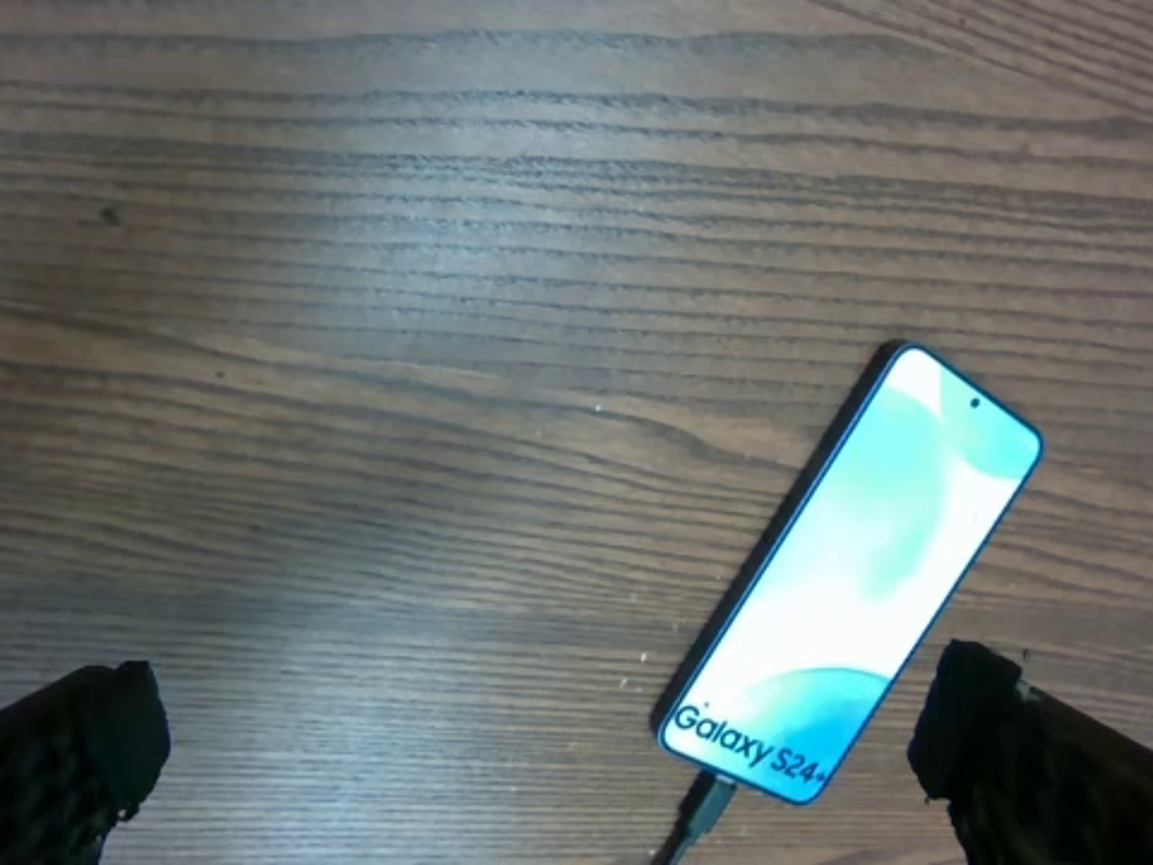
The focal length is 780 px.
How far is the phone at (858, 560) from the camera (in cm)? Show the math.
Real size ≈ 15.6 cm
Opposite edges: (718, 775), (973, 385)
Size in pixels = √((973 - 718)² + (775 - 385)²) = 466 px
Distance from the camera = focal length × real size / size in pixels = 780 × 15.6 / 466 = 26.1 cm
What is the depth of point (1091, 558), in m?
0.299
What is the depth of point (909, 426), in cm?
25.2
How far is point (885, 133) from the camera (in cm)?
23.5
